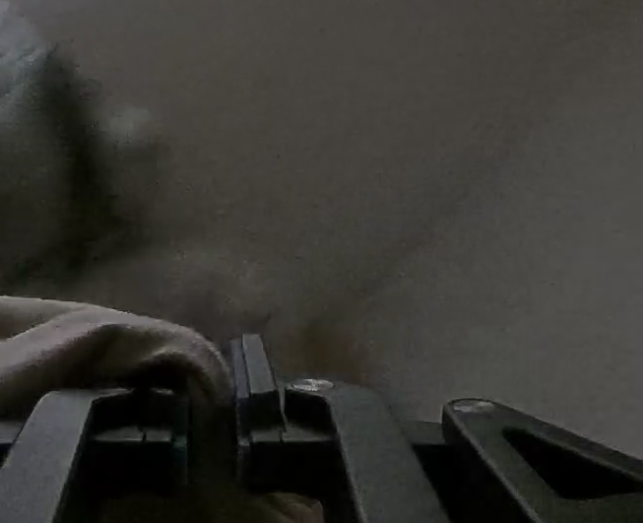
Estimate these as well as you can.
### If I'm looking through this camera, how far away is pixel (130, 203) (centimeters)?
96.6cm.

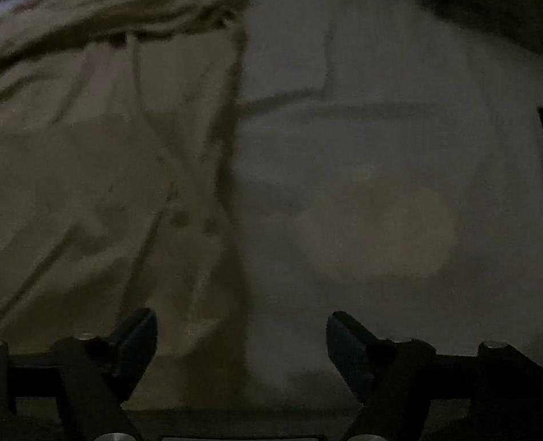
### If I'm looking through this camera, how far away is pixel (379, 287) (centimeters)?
24.5cm.

